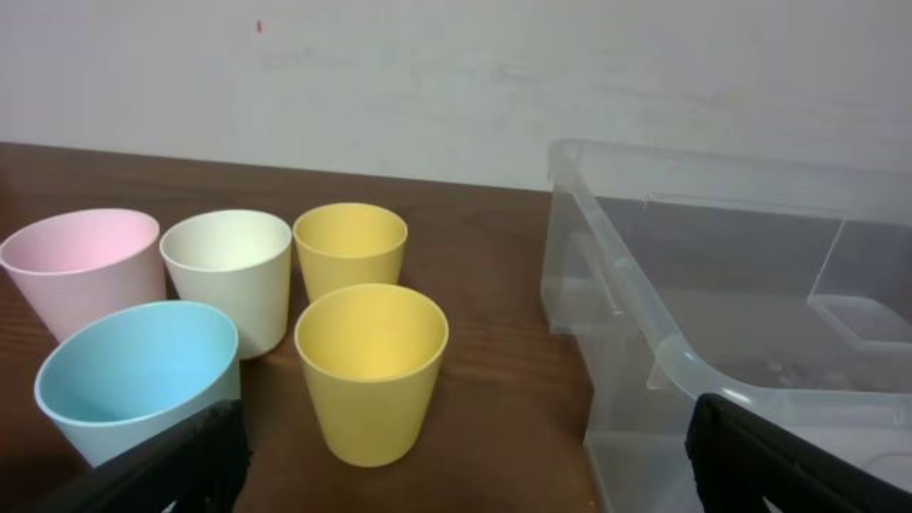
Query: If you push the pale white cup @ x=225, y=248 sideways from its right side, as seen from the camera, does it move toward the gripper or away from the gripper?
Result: Away from the gripper
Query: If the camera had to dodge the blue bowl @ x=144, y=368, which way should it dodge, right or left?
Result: Right
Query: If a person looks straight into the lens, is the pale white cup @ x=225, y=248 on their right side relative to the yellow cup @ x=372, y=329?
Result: Yes
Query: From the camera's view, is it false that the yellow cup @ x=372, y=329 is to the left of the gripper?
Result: No
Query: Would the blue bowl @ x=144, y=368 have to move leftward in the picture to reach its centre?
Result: No
